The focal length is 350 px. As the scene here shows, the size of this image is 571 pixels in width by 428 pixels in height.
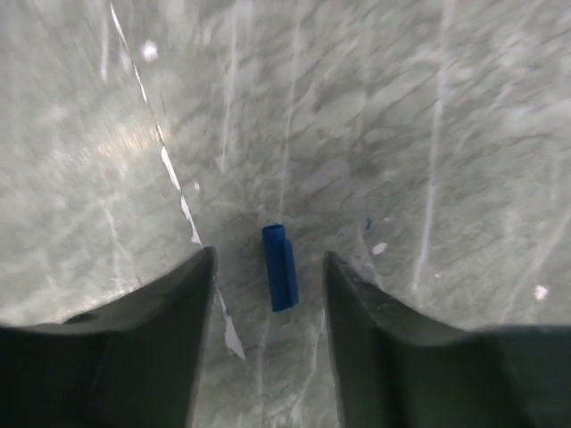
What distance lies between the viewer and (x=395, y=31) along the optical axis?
6.57 inches

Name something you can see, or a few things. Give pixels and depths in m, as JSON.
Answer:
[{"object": "small blue cap", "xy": [280, 267], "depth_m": 0.165}]

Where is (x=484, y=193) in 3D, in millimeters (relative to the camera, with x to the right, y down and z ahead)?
(108, -12, 187)

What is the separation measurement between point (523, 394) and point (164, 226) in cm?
15.2

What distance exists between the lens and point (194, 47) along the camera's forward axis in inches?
6.03

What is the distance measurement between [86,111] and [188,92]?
1.76 inches

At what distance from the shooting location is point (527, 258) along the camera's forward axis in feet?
0.648

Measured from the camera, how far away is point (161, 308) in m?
0.090

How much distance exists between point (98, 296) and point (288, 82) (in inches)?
5.25

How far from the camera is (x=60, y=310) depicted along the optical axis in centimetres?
15.9

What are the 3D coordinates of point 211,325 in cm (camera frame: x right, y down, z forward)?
(-3.6, 5.4, 17.2)

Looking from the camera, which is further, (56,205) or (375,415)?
(56,205)

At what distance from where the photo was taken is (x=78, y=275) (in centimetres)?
15.9

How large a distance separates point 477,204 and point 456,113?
0.050m

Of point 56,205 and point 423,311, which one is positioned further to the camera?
point 423,311

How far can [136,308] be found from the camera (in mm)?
84

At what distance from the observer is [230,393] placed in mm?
179

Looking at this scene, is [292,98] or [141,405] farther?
[292,98]
